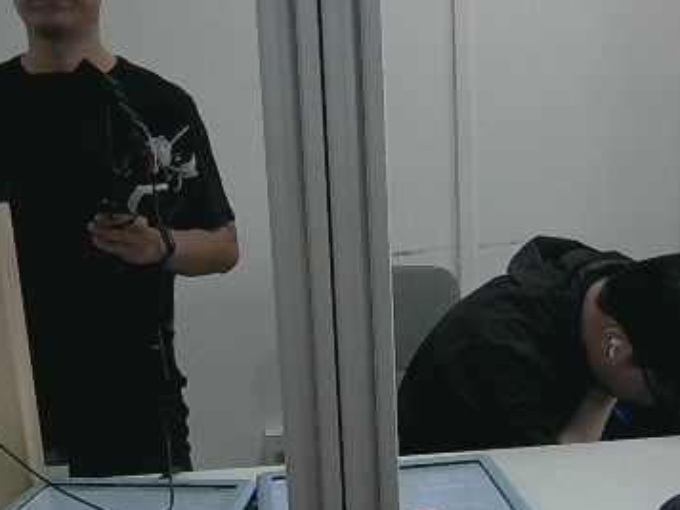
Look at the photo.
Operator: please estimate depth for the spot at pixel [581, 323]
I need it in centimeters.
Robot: 143.0 centimeters
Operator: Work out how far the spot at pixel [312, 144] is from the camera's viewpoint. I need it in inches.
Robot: 17.7 inches
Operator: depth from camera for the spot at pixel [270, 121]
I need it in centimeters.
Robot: 45.5 centimeters
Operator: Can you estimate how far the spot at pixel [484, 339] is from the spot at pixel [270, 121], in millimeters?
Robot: 1016 millimeters
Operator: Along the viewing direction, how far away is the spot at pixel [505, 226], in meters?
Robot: 2.512 meters
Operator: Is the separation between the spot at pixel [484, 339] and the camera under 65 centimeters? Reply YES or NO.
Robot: NO
